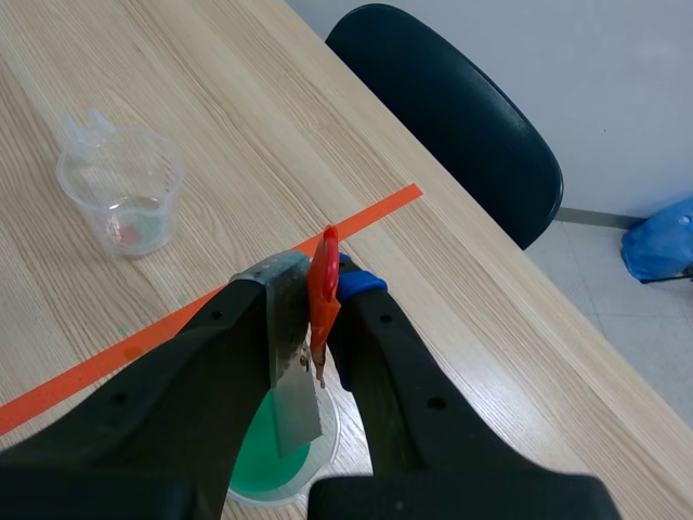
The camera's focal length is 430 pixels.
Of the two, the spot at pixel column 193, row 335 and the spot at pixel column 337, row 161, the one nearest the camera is the spot at pixel column 193, row 335.
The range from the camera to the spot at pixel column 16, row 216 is 38cm.
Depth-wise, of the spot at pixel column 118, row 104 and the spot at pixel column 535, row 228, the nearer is the spot at pixel column 118, row 104.
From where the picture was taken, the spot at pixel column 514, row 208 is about 57cm away.
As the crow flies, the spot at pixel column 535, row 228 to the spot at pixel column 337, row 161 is 27cm.
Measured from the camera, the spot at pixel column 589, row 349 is 51cm away.
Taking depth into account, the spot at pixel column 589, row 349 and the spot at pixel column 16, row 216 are 63cm apart.
